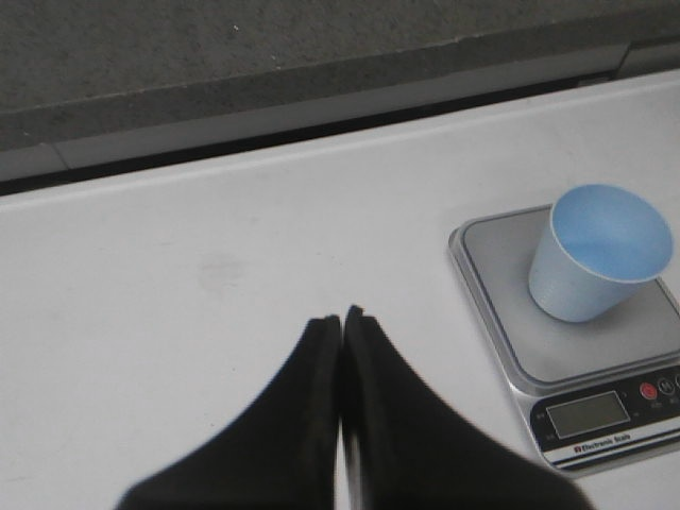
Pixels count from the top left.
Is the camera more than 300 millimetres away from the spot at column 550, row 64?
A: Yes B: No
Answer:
A
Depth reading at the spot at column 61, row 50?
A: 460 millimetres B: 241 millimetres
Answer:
A
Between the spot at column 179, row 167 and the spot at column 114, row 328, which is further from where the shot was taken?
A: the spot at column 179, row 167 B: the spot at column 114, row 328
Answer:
A
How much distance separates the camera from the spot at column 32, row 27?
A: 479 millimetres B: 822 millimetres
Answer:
A
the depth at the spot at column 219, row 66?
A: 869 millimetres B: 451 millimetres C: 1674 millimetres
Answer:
B
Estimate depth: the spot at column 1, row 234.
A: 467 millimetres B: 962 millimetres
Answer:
A
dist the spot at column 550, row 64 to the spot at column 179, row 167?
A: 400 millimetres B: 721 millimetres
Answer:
A
